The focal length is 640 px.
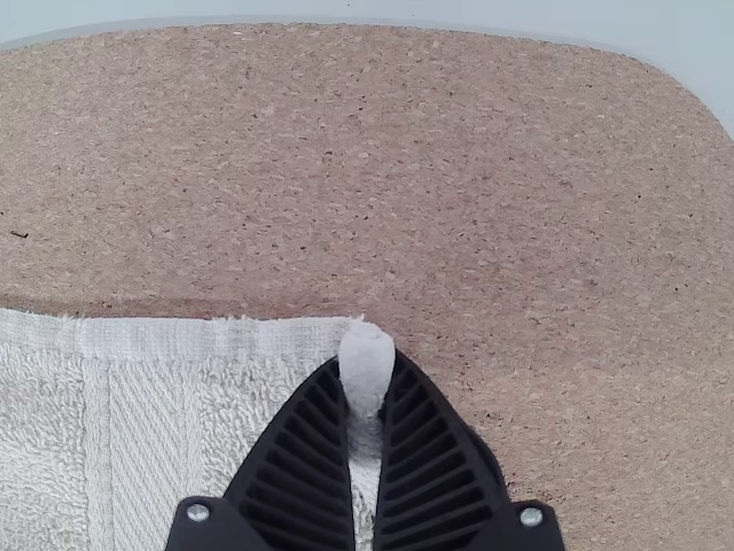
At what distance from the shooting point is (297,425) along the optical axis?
4.51 inches

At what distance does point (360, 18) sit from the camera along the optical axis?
0.449 feet

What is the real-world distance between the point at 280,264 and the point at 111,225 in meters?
0.04

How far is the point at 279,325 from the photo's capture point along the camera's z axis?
127 millimetres

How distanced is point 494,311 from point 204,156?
0.07 metres

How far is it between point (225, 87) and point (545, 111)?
72mm

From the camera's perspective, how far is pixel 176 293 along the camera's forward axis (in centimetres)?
12.7

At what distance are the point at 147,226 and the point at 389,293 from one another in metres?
0.05

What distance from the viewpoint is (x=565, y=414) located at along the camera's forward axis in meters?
0.12

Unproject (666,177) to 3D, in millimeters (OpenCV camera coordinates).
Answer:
(68, -26, 132)

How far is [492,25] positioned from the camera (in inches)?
5.42

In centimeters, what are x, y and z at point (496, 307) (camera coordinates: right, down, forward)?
(2.5, 0.4, 12.8)

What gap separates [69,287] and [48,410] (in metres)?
0.03

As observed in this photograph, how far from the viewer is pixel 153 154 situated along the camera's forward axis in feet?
0.43

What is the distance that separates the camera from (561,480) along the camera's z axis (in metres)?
0.12

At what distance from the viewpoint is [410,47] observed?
134 mm

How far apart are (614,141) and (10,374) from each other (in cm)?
15.1

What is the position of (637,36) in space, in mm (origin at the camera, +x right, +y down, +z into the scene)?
(68, -66, 138)
